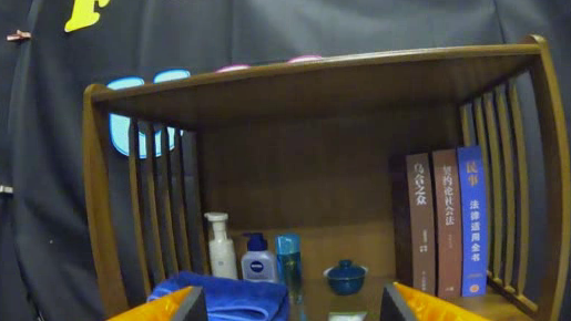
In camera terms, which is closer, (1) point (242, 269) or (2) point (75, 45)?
(1) point (242, 269)

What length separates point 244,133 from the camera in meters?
0.718

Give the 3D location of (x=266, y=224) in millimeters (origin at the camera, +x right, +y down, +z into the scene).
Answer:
(-37, 144, 702)

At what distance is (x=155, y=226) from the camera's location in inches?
20.98

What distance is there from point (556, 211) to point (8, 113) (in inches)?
61.81

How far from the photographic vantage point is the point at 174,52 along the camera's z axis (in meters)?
1.058

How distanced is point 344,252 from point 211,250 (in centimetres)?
25.3

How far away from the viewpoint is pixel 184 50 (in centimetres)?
105.4

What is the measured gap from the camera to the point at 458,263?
48.2 centimetres

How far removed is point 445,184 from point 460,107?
22.5cm

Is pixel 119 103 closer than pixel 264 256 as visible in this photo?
Yes

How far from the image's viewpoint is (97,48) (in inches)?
43.46

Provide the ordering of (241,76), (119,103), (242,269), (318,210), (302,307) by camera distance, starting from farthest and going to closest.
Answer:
(318,210) → (242,269) → (302,307) → (119,103) → (241,76)

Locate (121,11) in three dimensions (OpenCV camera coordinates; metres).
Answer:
(-0.593, -0.603, 1.103)

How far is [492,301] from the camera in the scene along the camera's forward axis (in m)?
0.432

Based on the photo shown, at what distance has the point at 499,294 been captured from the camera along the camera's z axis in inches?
17.56

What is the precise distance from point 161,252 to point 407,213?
383 millimetres

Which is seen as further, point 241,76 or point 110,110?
point 110,110

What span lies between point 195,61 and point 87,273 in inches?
35.27

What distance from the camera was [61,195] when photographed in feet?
3.541

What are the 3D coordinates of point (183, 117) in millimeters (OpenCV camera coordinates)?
(-166, -78, 569)

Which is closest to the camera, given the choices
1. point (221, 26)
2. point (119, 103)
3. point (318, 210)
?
point (119, 103)

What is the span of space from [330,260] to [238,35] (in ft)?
2.546
